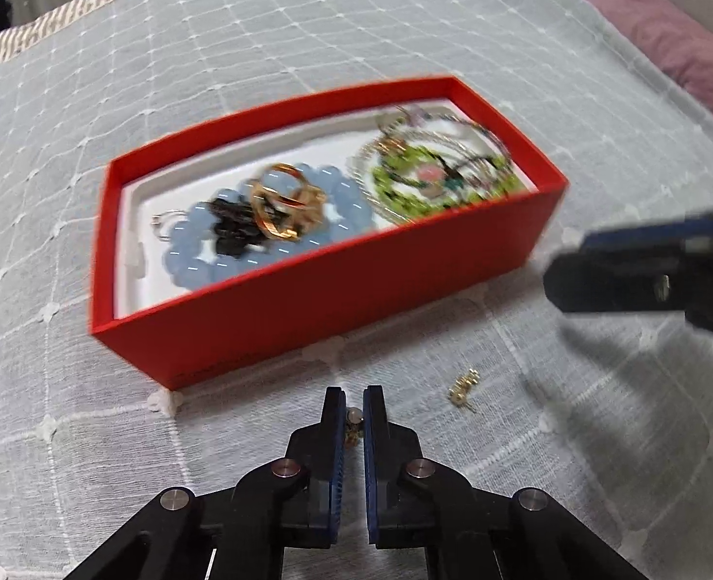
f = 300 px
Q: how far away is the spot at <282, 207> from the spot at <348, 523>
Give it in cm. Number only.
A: 11.2
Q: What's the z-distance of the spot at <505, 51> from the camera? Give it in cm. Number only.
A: 34.4
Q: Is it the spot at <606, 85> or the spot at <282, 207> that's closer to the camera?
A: spot at <282, 207>
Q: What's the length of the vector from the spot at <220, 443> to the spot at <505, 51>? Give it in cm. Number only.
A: 48.6
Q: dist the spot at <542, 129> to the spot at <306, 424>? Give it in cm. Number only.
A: 27.6
